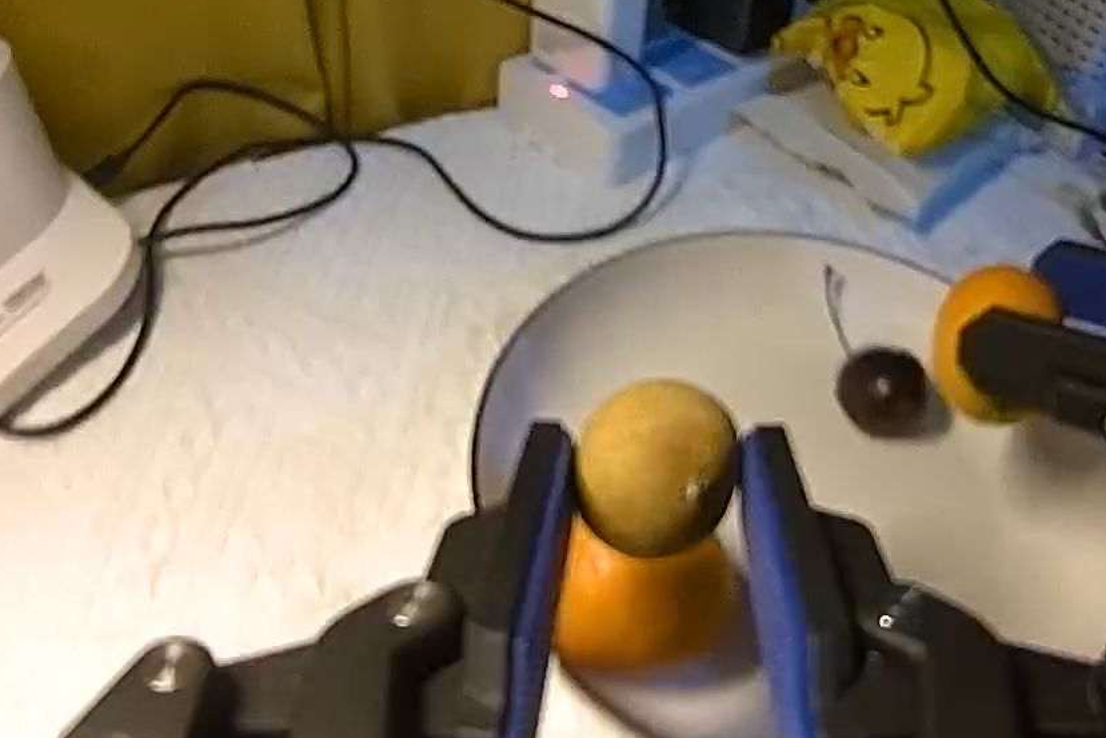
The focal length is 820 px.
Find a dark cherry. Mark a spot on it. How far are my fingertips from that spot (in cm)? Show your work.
Where the fingertips would meet: at (649, 460), depth ≈ 13.1 cm
Dark cherry: at (882, 389), depth ≈ 22.3 cm
Forward = object depth - fingertip depth = 22.3 - 13.1 = 9.2 cm
Right of the fingertips ≈ 6.6 cm
Down from the fingertips ≈ 0.5 cm
Distance = sqrt(forward^2 + right^2 + down^2) = sqrt(9.2^2 + 6.6^2 + 0.5^2) = 11.3 cm
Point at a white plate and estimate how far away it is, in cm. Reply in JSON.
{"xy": [1015, 521], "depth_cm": 21.1}
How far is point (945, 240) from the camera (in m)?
0.33
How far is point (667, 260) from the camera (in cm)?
25.3
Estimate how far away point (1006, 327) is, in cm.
15.0
